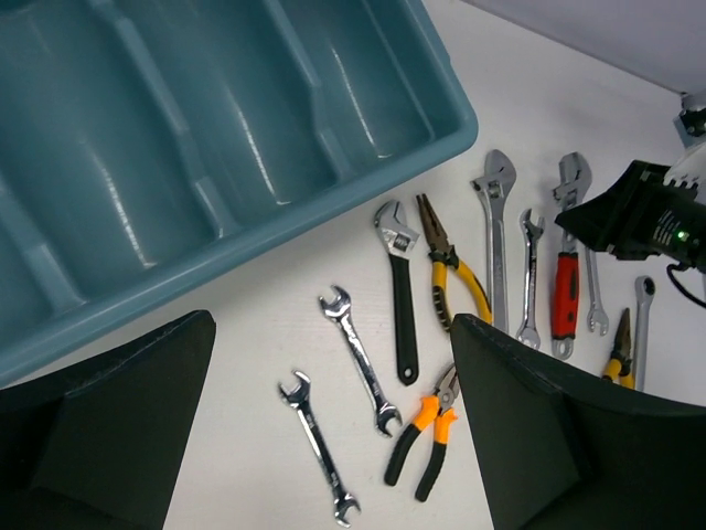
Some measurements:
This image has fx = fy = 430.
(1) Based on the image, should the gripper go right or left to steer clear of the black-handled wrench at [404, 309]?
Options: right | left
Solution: left
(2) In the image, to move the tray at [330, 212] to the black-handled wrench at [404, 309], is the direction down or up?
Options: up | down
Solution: down
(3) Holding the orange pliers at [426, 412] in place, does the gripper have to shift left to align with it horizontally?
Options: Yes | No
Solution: No
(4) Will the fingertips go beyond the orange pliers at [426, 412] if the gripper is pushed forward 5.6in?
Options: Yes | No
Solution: Yes
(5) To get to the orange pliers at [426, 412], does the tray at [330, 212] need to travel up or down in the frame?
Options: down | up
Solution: down
